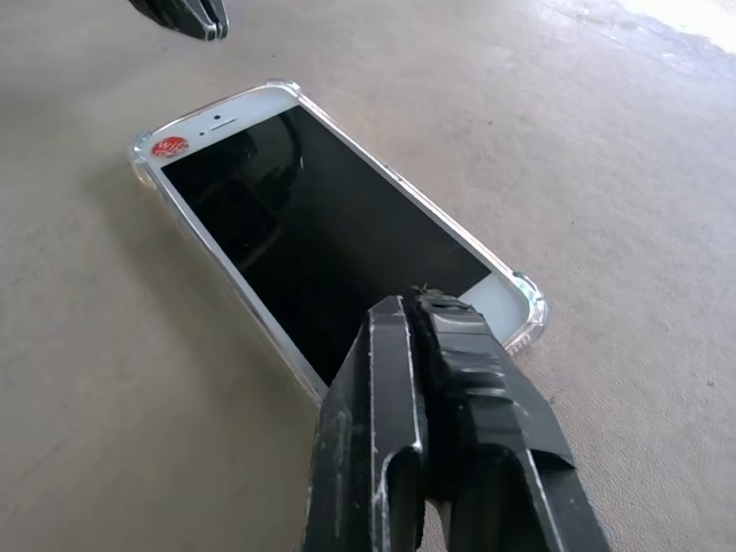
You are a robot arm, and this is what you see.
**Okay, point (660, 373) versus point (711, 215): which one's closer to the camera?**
Point (660, 373), I think.

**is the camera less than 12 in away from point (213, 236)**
yep

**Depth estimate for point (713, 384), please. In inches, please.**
Point (713, 384) sits about 4.4 in away.

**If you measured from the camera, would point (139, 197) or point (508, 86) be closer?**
Going with point (139, 197).

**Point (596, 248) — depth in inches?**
It's 5.3 in away.

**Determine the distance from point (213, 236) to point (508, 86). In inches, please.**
About 5.1 in apart.

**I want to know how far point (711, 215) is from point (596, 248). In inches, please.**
Just about 1.7 in.

